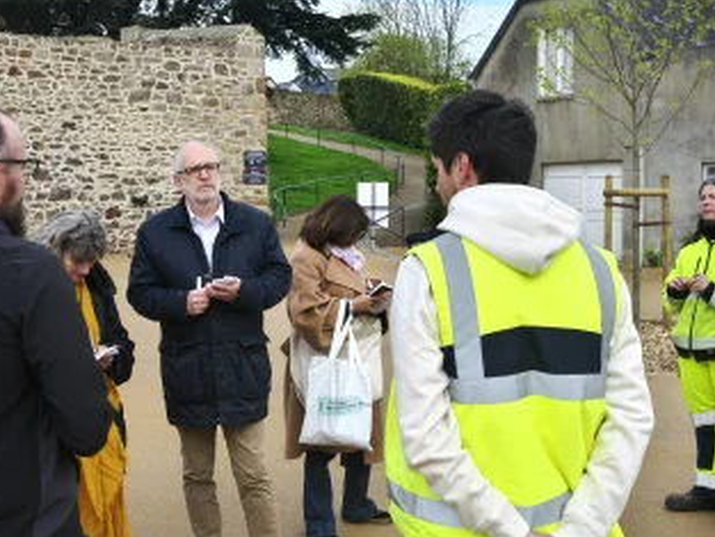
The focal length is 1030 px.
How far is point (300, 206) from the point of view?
22.6 metres

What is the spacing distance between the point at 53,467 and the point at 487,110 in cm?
135

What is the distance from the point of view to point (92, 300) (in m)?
4.21

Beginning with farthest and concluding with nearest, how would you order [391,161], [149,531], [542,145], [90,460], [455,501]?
[391,161], [542,145], [149,531], [90,460], [455,501]

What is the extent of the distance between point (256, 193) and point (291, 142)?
1315 centimetres

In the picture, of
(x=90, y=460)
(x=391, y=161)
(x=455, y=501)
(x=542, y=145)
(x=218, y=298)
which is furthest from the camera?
(x=391, y=161)

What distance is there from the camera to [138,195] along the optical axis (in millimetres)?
16872

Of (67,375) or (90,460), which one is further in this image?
(90,460)

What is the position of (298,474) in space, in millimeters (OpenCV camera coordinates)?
(-379, 1303, 6522)

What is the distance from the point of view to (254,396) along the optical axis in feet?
14.8

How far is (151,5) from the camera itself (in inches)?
982

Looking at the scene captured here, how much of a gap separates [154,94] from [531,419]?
50.0ft

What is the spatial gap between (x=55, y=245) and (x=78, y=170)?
12984mm

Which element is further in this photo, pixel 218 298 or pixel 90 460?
pixel 218 298

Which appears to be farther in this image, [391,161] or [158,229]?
[391,161]

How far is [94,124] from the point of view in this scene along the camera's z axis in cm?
1645

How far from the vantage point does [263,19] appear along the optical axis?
2439 centimetres

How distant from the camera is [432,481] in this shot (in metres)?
2.33

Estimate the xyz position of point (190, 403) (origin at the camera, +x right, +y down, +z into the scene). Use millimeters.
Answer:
(-728, 587, 4461)

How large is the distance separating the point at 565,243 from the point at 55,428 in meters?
1.28

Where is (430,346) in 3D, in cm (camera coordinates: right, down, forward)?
(17, 18, 237)

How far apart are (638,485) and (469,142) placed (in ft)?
14.3

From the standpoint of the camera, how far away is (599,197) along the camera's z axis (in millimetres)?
21660
